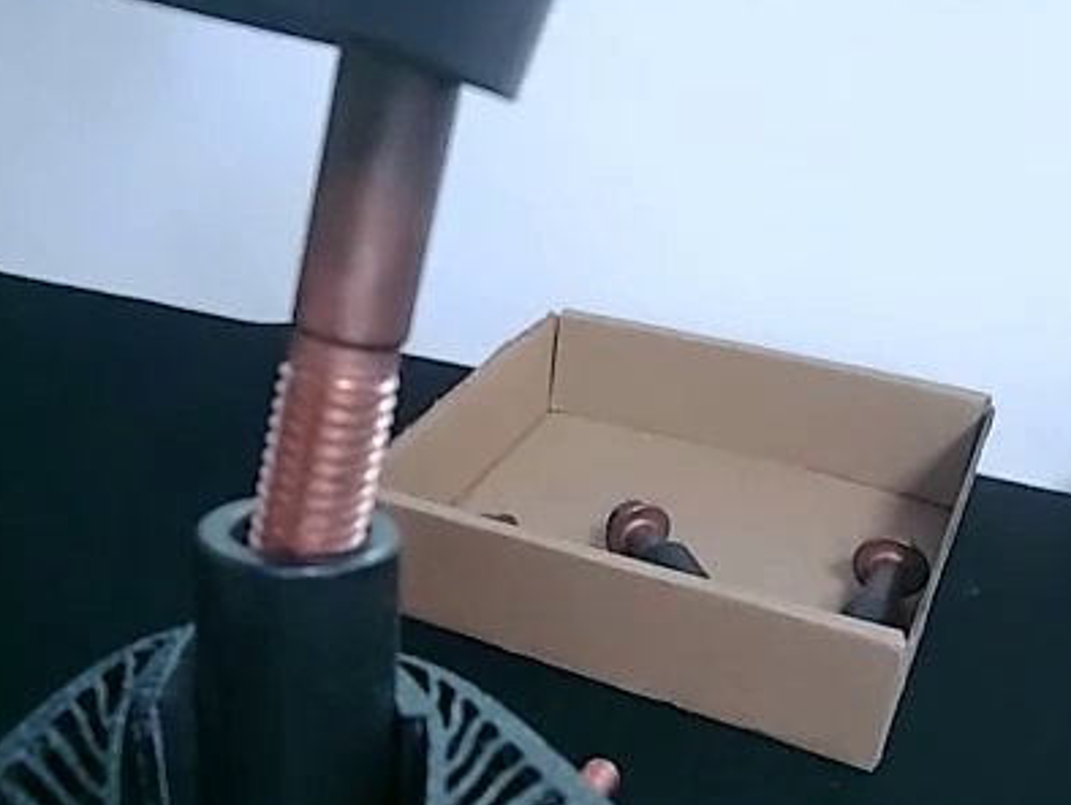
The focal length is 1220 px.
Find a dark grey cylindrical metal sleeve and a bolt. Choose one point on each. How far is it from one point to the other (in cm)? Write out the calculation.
Dark grey cylindrical metal sleeve: pixel (294, 640), depth ≈ 10.6 cm
Bolt: pixel (892, 572), depth ≈ 35.0 cm
Gap in the image plane ≈ 15.8 cm
Depth gap = 35.0 - 10.6 = 24.4 cm
Straight-line distance = √(gap in the image plane² + depth gap²) = √(15.8² + 24.4²) = 29.1 cm
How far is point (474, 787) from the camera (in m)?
0.106
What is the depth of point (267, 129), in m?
0.515
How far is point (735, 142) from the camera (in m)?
0.432
